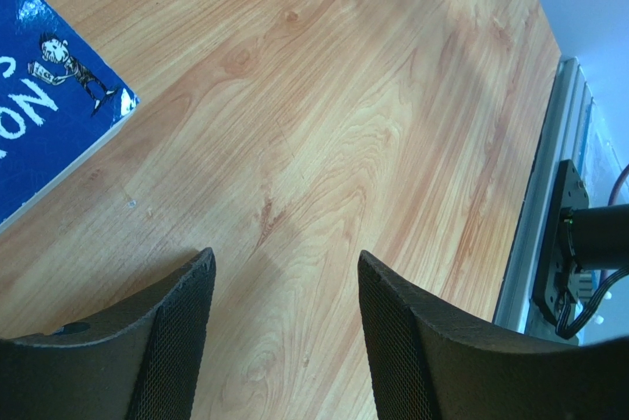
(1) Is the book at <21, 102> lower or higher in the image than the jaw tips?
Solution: higher
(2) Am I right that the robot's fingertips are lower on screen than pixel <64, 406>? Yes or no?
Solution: no
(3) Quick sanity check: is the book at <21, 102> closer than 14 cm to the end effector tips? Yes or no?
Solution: yes
